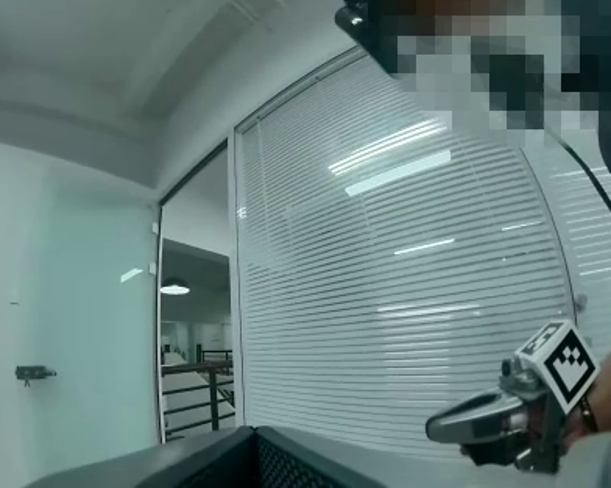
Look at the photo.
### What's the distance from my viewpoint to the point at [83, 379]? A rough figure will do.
32 in

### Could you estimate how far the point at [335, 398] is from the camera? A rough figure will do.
26 in

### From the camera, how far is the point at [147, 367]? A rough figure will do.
46 in

